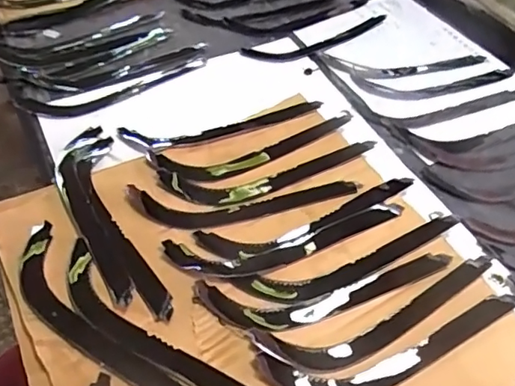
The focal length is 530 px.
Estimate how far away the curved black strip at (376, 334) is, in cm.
41.8
